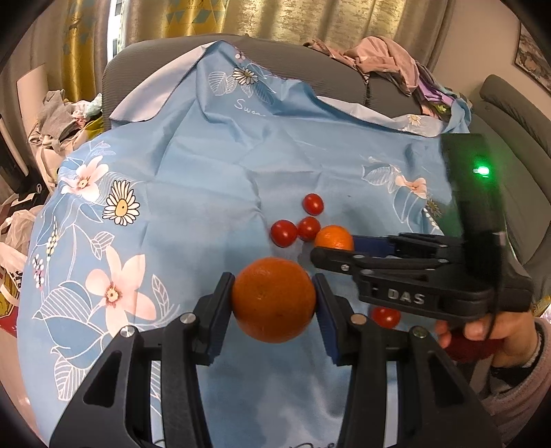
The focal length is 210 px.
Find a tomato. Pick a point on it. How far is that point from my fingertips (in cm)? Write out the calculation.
Where the fingertips would meet: pixel (275, 280), depth ≈ 13.1 cm
Tomato: pixel (284, 231), depth ≈ 22.0 cm
Forward = object depth - fingertip depth = 22.0 - 13.1 = 8.9 cm
Right of the fingertips ≈ 0.9 cm
Down from the fingertips ≈ -2.9 cm
Distance = sqrt(forward^2 + right^2 + down^2) = sqrt(8.9^2 + 0.9^2 + (-2.9)^2) = 9.4 cm
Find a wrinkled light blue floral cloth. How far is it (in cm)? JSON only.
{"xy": [217, 150], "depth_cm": 31.6}
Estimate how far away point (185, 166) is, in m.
0.262
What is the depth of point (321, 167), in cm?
29.6
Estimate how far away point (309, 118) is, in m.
0.509
